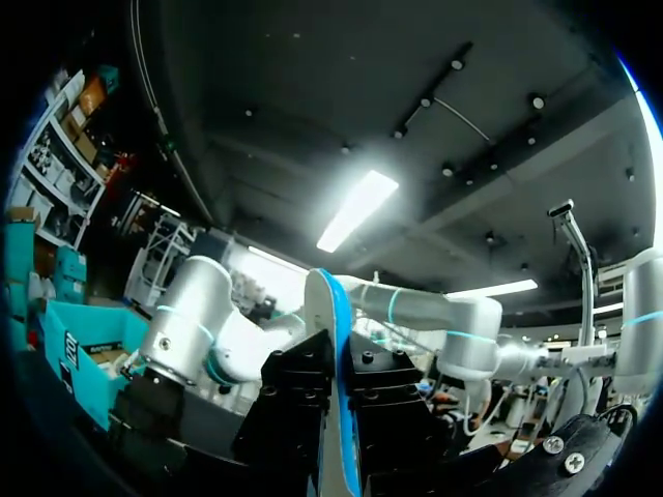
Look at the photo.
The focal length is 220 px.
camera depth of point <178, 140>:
82.5 inches
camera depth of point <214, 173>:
121.9 inches
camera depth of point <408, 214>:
110.4 inches
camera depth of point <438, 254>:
126.3 inches
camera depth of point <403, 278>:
178.8 inches
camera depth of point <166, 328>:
7.5 inches
